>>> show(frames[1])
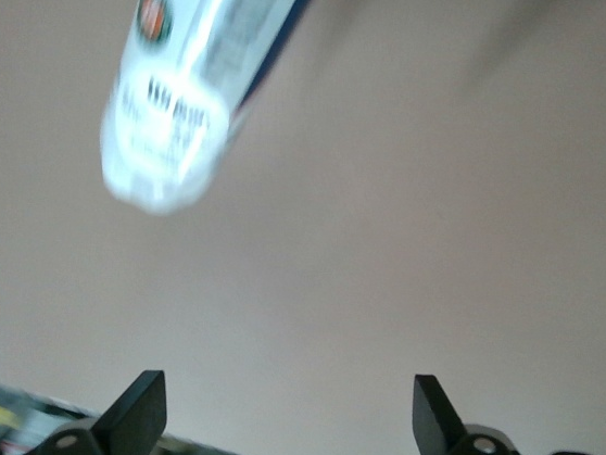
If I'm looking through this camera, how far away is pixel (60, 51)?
About 0.283 metres
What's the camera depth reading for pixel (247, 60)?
About 0.206 metres
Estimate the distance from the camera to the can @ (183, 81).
About 0.210 metres
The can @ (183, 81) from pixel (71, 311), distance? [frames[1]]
About 0.383 metres
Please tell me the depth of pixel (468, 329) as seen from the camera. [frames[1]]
About 0.430 metres
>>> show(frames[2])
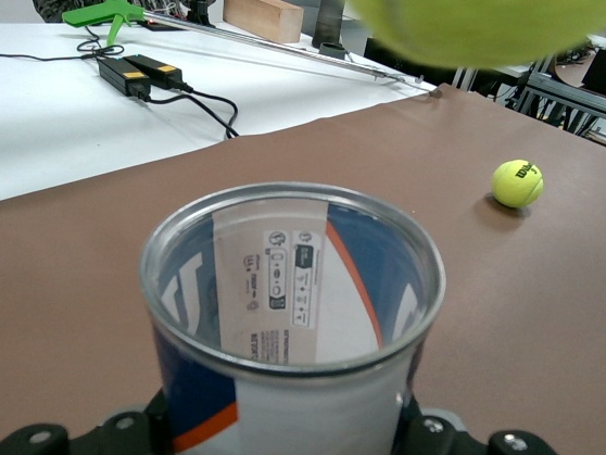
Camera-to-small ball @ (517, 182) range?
About 0.576 metres
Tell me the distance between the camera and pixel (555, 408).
About 0.330 metres
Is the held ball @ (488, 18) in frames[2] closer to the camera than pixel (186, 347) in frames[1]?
Yep
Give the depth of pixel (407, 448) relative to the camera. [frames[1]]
About 0.643 metres
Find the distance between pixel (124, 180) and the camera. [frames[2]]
About 0.502 metres
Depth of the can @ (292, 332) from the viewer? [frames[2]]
About 0.181 metres
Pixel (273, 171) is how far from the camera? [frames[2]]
About 0.579 metres
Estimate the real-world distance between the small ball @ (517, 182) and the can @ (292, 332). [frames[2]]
About 0.510 metres
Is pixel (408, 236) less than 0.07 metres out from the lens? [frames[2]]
Nope
